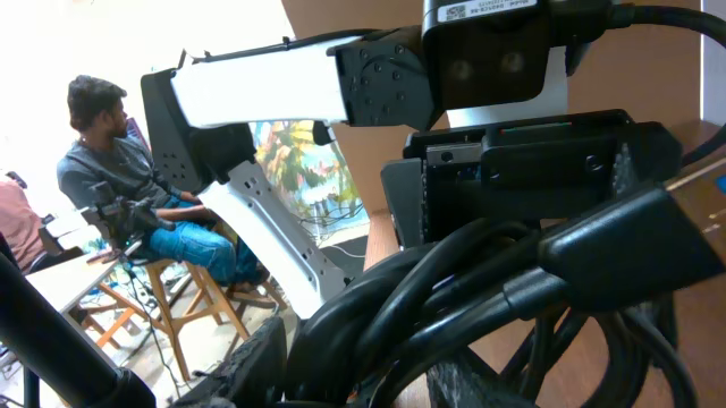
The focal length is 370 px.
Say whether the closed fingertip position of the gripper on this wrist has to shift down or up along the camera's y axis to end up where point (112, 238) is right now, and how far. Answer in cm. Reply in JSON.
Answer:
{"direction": "down", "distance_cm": 9.9}

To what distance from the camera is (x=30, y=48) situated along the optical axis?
213.7 cm

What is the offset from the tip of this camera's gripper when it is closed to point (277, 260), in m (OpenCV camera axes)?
(-0.096, 0.031, 0.335)

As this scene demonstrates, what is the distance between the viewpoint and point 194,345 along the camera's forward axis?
209.4 centimetres

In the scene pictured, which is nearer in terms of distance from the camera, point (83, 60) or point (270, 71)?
point (270, 71)

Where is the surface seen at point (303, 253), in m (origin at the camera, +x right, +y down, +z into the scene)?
(-0.066, 0.059, 0.434)

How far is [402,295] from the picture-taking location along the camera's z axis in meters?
0.084

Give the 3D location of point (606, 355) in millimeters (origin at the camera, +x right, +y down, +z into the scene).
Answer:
(300, 185, 444)

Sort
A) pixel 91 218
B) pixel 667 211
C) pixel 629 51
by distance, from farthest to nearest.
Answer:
pixel 91 218 > pixel 629 51 > pixel 667 211

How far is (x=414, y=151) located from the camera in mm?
188

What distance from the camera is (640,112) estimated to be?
84.3 centimetres

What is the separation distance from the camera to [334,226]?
2723mm

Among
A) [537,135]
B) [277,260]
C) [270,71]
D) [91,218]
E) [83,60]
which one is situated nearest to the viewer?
[537,135]

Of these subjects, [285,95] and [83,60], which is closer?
[285,95]

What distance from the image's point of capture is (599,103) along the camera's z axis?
0.841 meters

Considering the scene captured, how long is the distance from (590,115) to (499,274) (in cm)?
12.7

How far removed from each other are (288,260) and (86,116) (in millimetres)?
1545

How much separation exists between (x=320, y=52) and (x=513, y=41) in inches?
6.02

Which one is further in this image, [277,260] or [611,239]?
[277,260]

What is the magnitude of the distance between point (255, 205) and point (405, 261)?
344mm

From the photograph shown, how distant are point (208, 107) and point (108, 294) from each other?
2525 millimetres

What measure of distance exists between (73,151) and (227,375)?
1.775 meters

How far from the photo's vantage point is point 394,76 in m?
0.237

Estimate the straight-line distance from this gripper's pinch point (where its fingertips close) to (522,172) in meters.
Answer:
0.113

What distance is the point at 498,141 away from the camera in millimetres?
166

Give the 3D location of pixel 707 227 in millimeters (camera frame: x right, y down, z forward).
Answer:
(534, 37, 561)

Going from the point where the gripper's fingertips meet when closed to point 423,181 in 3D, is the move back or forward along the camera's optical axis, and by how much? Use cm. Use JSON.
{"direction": "forward", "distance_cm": 7.6}
